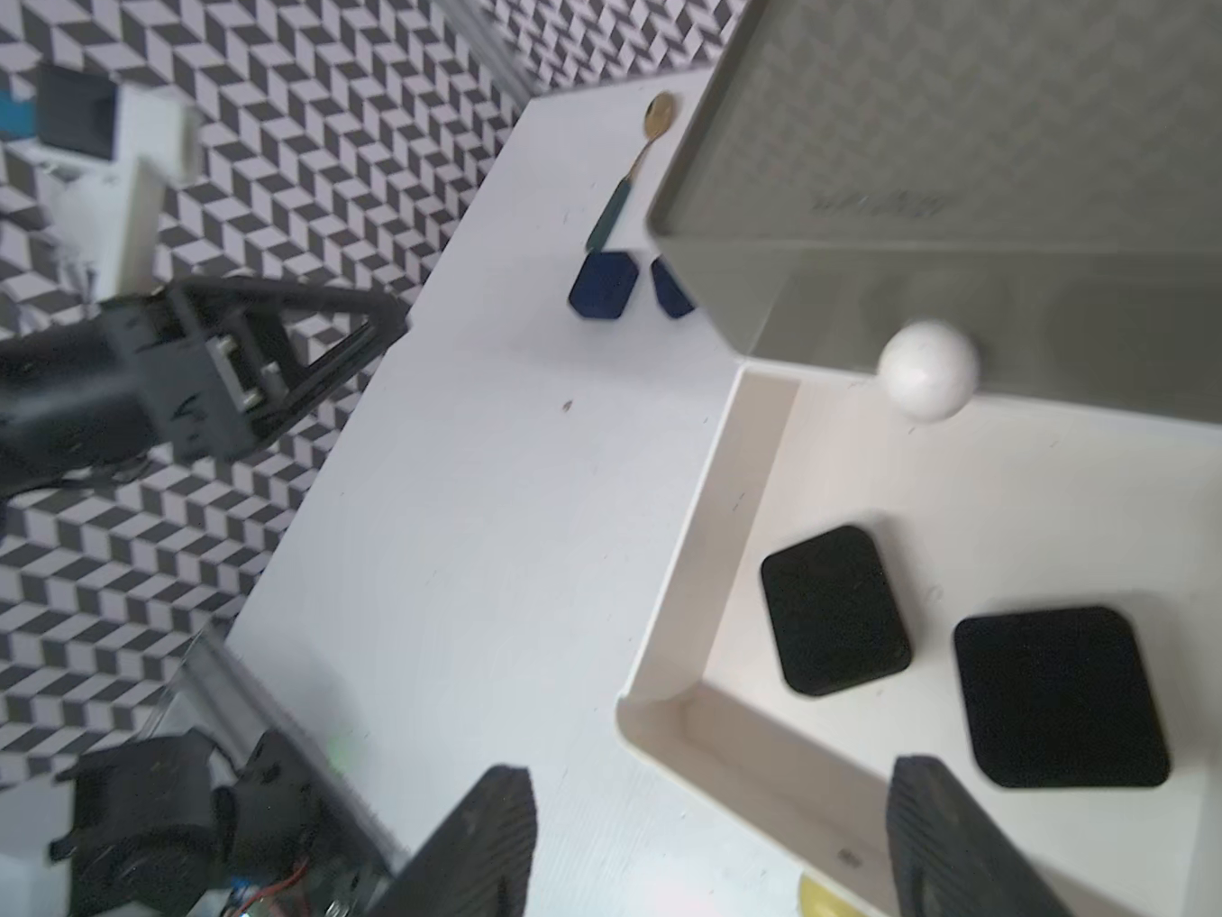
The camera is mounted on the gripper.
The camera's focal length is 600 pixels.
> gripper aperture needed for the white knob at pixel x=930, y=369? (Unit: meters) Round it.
0.03 m
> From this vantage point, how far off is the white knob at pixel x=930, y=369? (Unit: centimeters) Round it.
17 cm
